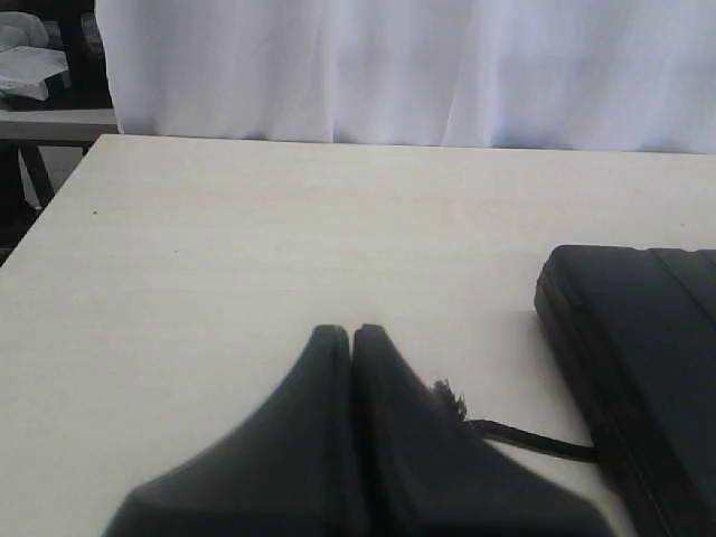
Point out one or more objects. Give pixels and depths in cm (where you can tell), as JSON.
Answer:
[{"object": "case", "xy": [638, 337], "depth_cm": 31.7}, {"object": "cord", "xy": [531, 440]}, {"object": "table", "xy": [225, 281], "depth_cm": 44.5}]

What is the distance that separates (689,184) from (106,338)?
64.1cm

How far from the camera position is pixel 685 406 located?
278 mm

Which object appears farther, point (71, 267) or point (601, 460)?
point (71, 267)

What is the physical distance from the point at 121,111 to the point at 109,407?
42.0 cm

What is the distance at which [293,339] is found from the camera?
15.51 inches

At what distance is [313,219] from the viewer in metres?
0.533

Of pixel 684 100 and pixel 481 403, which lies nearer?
pixel 481 403

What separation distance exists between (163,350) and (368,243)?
205 mm

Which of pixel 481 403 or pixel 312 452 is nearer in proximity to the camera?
pixel 312 452

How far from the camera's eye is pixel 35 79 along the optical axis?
693 millimetres

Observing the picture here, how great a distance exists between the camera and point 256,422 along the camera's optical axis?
77 mm

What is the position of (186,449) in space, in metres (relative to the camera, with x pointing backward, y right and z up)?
(-0.314, -0.096, -0.116)

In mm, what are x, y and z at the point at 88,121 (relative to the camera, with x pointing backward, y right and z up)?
(-678, -325, 149)

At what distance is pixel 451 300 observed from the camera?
1.453 ft

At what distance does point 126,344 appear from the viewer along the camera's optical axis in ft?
1.248

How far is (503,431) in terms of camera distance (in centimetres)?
33.9

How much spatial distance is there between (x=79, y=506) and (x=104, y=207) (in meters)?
0.314
